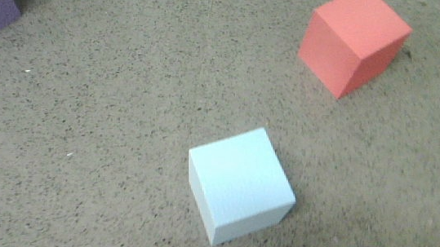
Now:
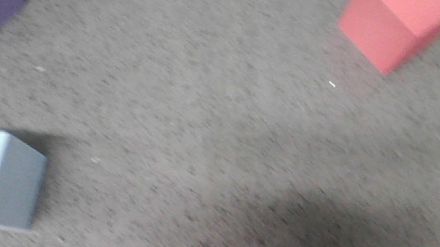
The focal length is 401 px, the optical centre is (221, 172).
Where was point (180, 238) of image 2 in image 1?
[141, 230]
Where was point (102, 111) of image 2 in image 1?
[80, 111]
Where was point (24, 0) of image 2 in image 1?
[20, 12]
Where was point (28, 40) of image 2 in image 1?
[19, 46]
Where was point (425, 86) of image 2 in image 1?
[375, 111]
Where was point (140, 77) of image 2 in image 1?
[118, 84]
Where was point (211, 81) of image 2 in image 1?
[184, 92]
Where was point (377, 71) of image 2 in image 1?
[333, 95]
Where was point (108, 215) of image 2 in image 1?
[74, 204]
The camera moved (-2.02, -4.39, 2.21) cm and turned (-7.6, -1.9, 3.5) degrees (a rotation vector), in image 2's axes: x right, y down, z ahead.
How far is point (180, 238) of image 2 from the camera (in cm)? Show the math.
In image 1: (141, 230)
Lens distortion: small
Without the rotation = (141, 230) rotated by (7.6, 1.9, -3.5) degrees = (158, 181)
Parallax in y = 181 - 238 = -57 px
Pixels from centre = 181 - 172 = 9 px
Depth = (focal length * move down - pixels from centre * move ahead) / parallax = (401 * (-4.39) - 9 * 2.21) / (-57) = (-1760.39 - 19.89) / (-57) = -1780.28 / (-57) = 31.2 cm
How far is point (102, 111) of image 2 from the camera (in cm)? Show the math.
In image 1: (80, 111)
Lens distortion: small
Without the rotation = (80, 111) rotated by (7.6, 1.9, -3.5) degrees = (86, 65)
Parallax in y = 65 - 111 = -46 px
Pixels from centre = 65 - 172 = -107 px
Depth = (focal length * move down - pixels from centre * move ahead) / parallax = (401 * (-4.39) - (-107) * 2.21) / (-46) = (-1760.39 - (-236.47)) / (-46) = -1523.92 / (-46) = 33.1 cm
